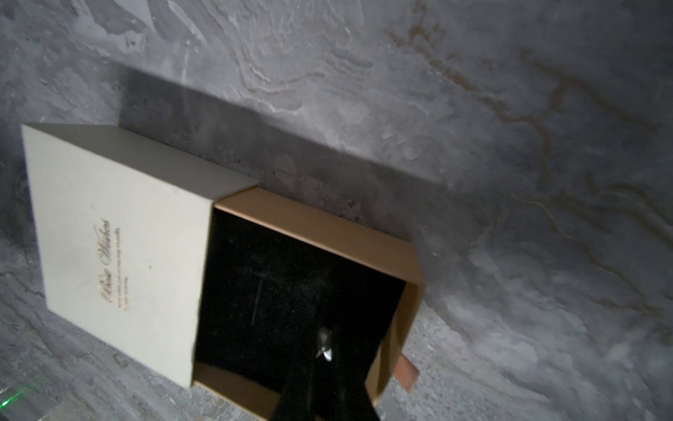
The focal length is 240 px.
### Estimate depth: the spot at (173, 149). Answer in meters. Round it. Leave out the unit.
0.12

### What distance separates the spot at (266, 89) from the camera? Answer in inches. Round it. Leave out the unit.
4

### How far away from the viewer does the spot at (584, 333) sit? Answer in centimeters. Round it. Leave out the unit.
9

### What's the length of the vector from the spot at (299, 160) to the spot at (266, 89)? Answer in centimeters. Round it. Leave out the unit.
3

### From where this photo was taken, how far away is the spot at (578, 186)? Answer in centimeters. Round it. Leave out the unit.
8

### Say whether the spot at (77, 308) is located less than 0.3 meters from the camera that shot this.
Yes

